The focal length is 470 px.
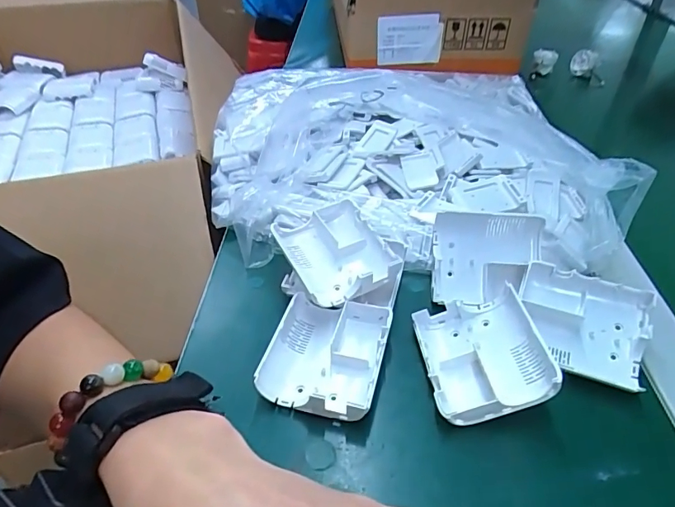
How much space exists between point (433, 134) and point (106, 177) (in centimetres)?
32.5

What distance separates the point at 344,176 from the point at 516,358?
22.1 cm

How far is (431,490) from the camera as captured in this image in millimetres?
243

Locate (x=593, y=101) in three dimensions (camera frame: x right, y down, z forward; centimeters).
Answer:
(64.4, -38.3, 118.9)

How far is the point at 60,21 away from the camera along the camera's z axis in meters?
0.954

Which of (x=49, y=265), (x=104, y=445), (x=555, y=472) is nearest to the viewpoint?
(x=104, y=445)

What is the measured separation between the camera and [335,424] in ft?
0.912

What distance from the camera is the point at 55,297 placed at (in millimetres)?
283

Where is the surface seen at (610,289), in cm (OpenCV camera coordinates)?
(18.1, 2.4, 31.4)

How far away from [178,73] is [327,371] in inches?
28.73

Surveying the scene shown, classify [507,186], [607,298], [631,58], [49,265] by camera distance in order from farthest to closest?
[631,58]
[507,186]
[607,298]
[49,265]

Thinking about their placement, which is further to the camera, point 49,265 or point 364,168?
point 364,168

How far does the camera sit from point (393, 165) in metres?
0.454

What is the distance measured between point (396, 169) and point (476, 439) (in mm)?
265

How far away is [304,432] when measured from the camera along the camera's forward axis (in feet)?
0.924

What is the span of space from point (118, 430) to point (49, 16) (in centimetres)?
106.5

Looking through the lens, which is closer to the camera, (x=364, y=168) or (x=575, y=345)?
(x=575, y=345)

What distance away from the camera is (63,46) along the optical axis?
97.0 centimetres

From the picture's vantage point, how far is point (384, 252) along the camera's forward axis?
33.7 centimetres

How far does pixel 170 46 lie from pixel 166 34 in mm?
24

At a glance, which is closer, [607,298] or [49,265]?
[49,265]

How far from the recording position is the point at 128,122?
787mm

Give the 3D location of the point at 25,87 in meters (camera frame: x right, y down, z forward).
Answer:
(-0.561, -0.298, 0.851)
